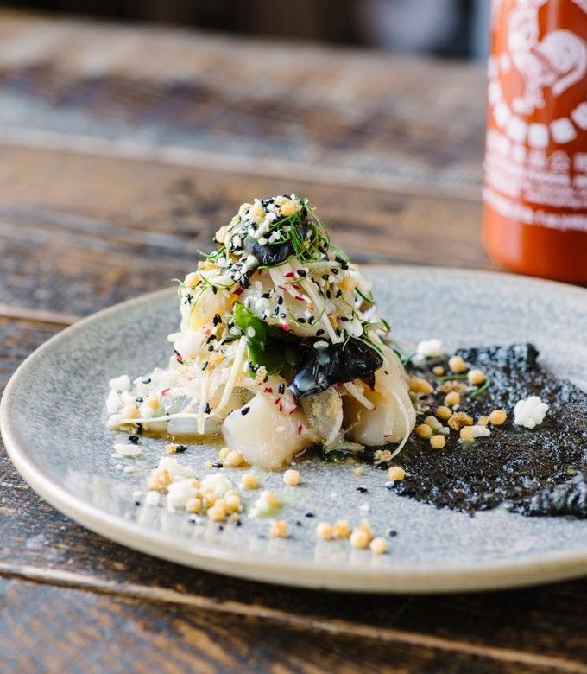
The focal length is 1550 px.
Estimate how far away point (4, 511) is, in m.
0.555
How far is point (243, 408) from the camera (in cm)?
57.3
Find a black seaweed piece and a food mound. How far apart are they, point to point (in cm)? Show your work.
Black seaweed piece: pixel (333, 366), depth ≈ 57.0 cm
Food mound: pixel (275, 347), depth ≈ 57.8 cm
Offset in the image plane ≈ 2.2 cm
Depth offset = 57.8 − 57.0 = 0.8 cm
Straight-line distance = √(offset in the image plane² + depth offset²) = √(2.2² + 0.8²) = 2.3 cm
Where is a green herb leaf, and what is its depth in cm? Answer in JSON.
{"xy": [264, 341], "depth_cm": 57.5}
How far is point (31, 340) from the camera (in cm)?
70.5
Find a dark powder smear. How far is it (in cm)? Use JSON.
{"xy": [508, 446], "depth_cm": 57.8}
